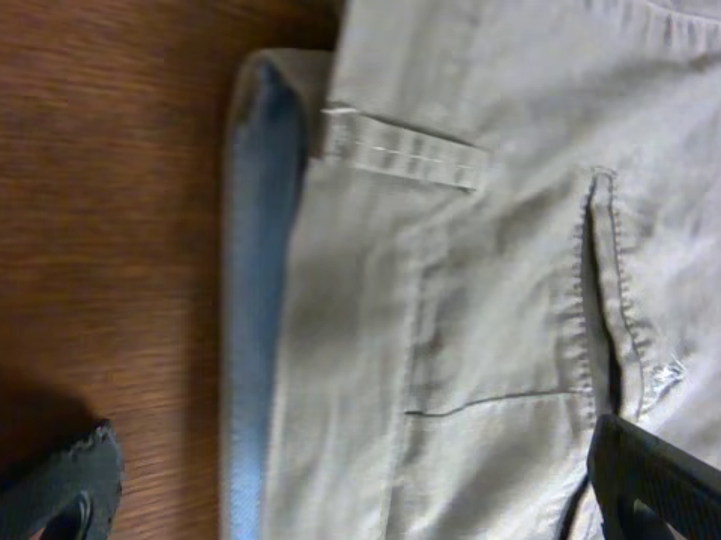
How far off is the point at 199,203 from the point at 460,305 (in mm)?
80

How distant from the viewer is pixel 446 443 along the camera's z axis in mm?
145

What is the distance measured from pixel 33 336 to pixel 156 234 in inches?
1.19

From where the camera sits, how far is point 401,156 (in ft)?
0.428

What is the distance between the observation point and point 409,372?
13.5 centimetres

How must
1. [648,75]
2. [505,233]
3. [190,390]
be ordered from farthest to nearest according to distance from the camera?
1. [648,75]
2. [505,233]
3. [190,390]

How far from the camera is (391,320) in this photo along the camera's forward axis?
132 millimetres

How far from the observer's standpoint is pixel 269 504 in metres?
0.116

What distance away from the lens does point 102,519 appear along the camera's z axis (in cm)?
8.9

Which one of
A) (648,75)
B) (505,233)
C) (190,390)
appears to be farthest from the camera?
(648,75)

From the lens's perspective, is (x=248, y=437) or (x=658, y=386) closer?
(x=248, y=437)

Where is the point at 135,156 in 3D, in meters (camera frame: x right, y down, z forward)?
(-0.047, -0.024, 0.101)

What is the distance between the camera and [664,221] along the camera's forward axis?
0.207 m

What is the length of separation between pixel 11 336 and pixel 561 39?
0.178 metres

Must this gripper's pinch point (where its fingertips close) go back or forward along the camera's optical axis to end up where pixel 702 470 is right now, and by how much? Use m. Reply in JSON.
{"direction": "back", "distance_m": 0.025}

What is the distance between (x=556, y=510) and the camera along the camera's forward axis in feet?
0.569

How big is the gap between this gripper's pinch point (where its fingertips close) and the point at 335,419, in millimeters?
30

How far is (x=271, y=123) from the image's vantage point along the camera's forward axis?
0.367ft

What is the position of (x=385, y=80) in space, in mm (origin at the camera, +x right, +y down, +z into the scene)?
(6, -49, 125)

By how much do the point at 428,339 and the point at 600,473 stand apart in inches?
2.26

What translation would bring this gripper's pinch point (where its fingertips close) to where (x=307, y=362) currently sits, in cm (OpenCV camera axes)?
(-1.2, -1.1, 2.5)

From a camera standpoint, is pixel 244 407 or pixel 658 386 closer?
pixel 244 407

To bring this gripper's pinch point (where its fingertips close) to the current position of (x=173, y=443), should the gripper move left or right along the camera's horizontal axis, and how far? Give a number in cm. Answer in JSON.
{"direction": "left", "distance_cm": 4.0}

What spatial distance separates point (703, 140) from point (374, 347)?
0.198 metres

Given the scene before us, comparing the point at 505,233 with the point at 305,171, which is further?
the point at 505,233

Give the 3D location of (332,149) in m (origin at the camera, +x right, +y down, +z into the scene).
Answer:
(-0.007, -0.029, 0.119)
